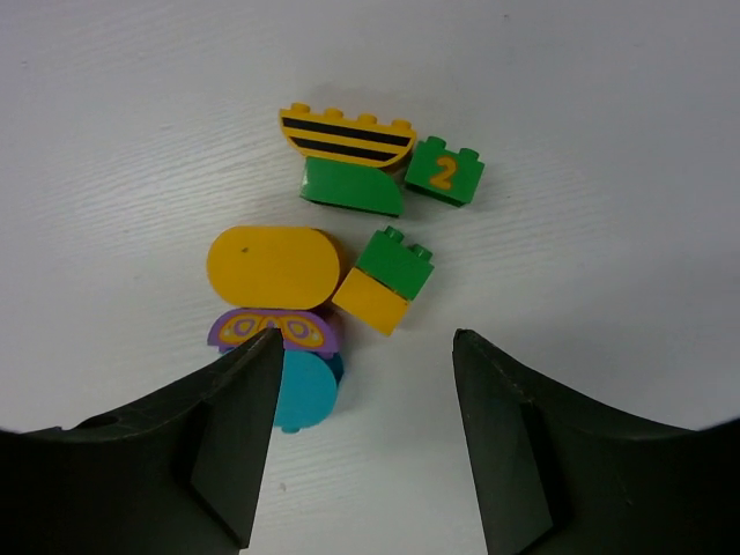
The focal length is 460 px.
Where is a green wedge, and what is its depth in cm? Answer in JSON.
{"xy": [349, 189], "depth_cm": 20.4}
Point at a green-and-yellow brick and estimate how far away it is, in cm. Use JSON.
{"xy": [384, 281], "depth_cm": 20.7}
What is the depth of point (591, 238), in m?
0.228
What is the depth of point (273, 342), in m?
0.142
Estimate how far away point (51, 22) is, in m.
0.239
